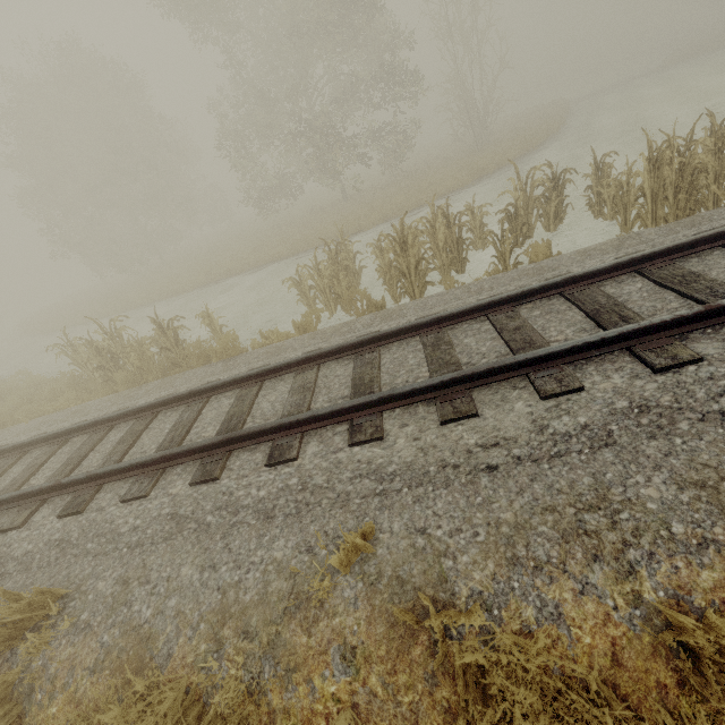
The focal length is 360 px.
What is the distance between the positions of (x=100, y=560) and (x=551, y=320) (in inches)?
234

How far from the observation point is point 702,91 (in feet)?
60.6

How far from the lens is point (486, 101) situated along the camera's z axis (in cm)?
2400

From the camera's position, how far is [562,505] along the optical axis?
2.75 meters

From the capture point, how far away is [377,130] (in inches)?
869

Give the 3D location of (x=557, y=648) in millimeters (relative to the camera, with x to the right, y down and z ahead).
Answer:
(1221, 1788, 2266)

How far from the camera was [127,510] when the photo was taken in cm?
430

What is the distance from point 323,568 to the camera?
112 inches

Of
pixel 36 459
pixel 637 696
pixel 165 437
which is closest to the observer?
pixel 637 696

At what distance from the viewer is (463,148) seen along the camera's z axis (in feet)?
91.6

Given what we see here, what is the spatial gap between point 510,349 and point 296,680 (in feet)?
12.2

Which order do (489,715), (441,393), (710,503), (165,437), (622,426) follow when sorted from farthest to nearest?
1. (165,437)
2. (441,393)
3. (622,426)
4. (710,503)
5. (489,715)

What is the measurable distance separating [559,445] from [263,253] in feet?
62.3

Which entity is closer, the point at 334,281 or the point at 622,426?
the point at 622,426

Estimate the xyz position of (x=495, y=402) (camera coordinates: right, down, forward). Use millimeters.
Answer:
(1356, 410, 3693)

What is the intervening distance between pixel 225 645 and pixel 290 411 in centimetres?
248

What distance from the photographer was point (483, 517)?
289 centimetres

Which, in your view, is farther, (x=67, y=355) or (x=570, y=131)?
(x=570, y=131)

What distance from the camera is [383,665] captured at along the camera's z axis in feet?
8.18

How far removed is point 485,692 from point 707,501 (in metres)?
1.92

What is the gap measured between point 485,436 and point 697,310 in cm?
236

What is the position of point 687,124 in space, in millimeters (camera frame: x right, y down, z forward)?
(12485, -9173, 13945)

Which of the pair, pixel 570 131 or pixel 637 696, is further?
pixel 570 131
